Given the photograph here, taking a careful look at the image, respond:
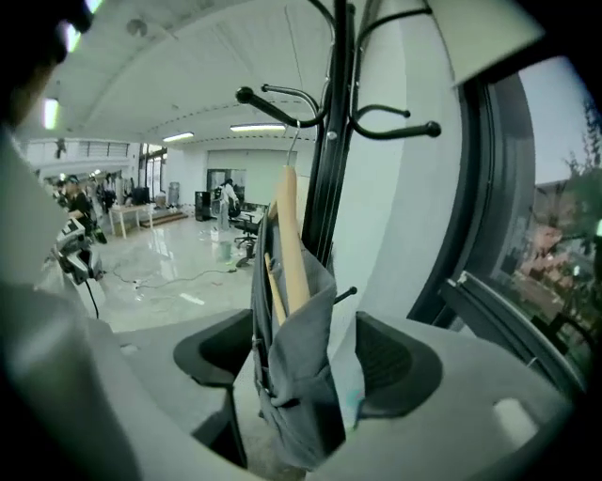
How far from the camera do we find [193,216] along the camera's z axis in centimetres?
465.8

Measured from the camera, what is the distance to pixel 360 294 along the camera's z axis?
0.45 metres

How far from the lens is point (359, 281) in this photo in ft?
1.58

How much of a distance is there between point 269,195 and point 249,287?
3402 mm

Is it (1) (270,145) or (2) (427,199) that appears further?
(1) (270,145)

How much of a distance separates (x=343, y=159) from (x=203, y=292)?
201.3 cm

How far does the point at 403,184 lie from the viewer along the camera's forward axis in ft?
1.06

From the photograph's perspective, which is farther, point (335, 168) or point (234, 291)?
point (234, 291)

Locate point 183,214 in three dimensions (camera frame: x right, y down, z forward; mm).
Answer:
(-4459, -972, 4393)

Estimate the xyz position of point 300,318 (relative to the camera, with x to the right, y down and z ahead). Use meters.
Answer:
(-0.001, 0.059, 0.100)

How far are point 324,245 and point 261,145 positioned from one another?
195.20 inches

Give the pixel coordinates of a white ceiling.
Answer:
(188, 75)

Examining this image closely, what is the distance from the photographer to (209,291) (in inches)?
61.25

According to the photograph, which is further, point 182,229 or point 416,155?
point 182,229

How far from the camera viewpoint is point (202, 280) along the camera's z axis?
1718mm

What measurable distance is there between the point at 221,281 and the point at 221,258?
0.69 metres

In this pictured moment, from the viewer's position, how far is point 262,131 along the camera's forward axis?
3.40 m

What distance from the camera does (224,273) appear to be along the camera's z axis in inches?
77.59
